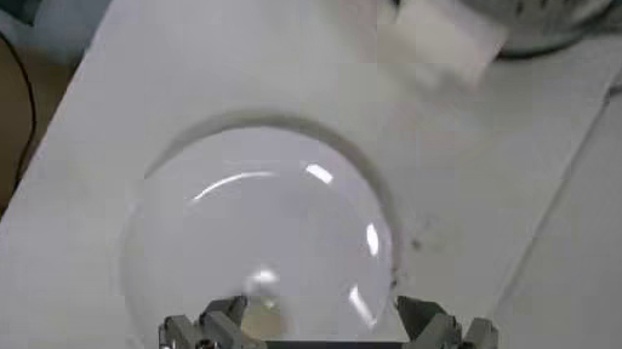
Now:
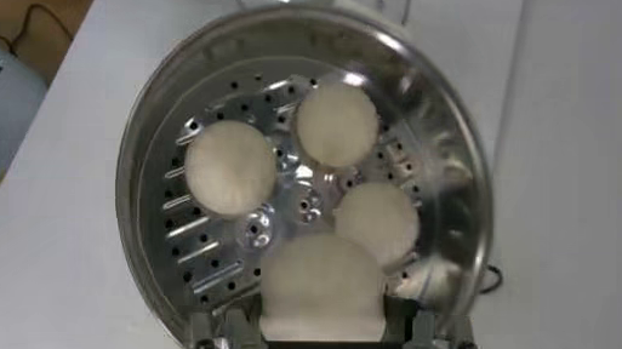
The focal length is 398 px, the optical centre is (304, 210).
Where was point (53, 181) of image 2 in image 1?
out of view
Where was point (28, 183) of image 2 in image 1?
out of view
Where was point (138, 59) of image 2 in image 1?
out of view
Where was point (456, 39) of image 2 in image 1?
out of view
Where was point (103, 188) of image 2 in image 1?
out of view
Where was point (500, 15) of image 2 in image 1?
out of view
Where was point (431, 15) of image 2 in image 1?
out of view
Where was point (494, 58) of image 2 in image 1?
out of view
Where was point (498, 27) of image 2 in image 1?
out of view
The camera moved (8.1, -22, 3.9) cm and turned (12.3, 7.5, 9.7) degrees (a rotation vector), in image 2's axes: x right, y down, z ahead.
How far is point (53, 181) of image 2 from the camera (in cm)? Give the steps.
In image 1: out of view, so can't triangulate
Depth by eye ≈ 43.8 cm
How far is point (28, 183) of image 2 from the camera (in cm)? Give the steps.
In image 1: out of view, so can't triangulate
Depth by eye ≈ 43.1 cm
